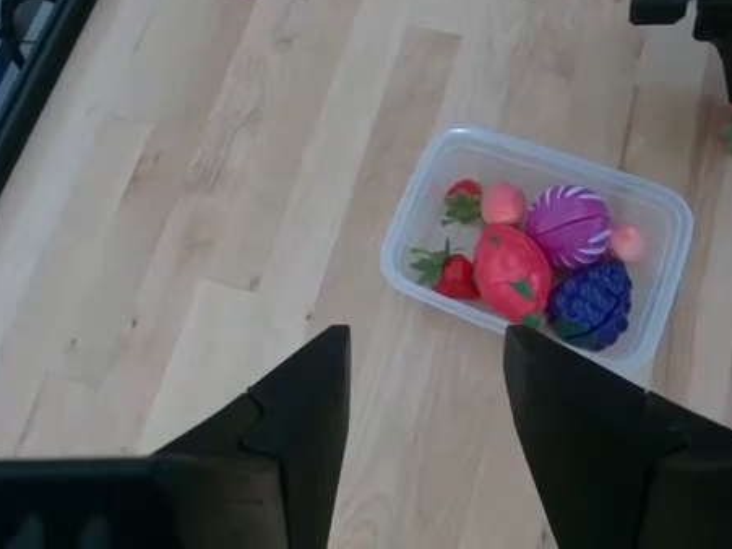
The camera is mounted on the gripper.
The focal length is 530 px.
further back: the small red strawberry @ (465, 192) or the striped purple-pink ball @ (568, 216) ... small red strawberry
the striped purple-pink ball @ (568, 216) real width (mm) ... 50
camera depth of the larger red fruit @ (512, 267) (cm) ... 32.2
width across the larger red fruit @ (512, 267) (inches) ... 1.9
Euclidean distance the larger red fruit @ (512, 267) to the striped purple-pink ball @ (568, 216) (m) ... 0.049
